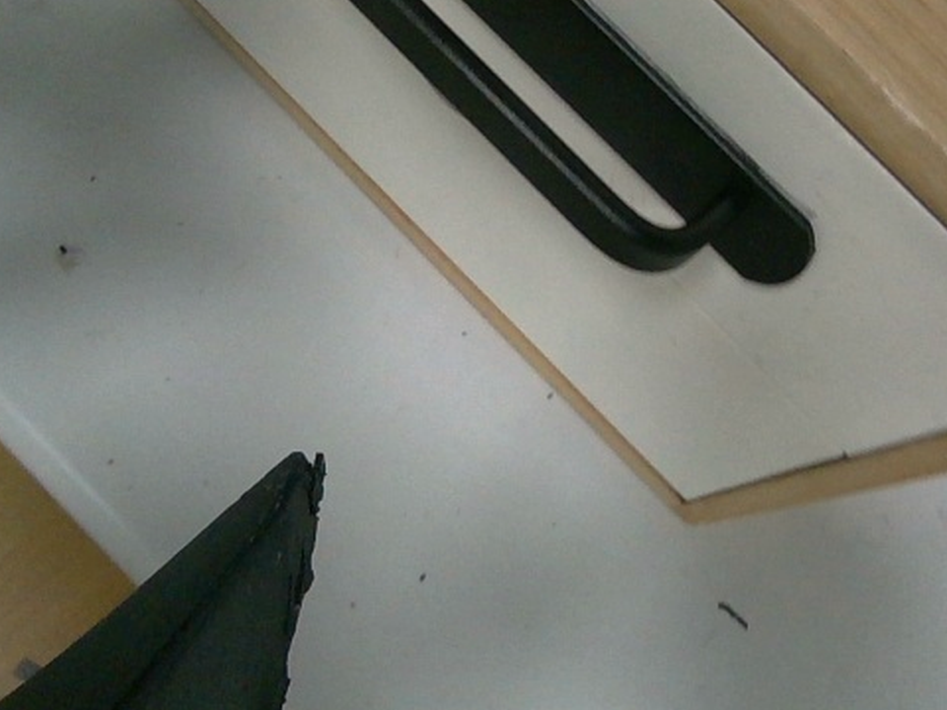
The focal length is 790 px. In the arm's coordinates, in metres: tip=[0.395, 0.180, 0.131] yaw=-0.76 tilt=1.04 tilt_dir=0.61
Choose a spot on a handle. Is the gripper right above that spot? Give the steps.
Handle: pixel (701, 172)
Spot straight below the gripper: (363, 603)
Offset right in the image ≈ 0.047 m
Offset up in the image ≈ 0.084 m
Image right, in the arm's axes = (cos(yaw), sin(yaw)) = (cos(-0.76), sin(-0.76)) = (0.725, -0.689)
Image up, in the arm's axes = (-sin(yaw), cos(yaw)) = (0.689, 0.725)
Move = offset right · image right + offset up · image up = 0.047 · (0.725, -0.689) + 0.084 · (0.689, 0.725) = (0.092, 0.029) m
Target = tip + move = (0.395, 0.180) + (0.092, 0.029) = (0.487, 0.209) m
Distance to move = √(0.092² + 0.029²) = 0.096 m
Lined up (within 0.02 m)? 0.096 ≥ 0.02, so no
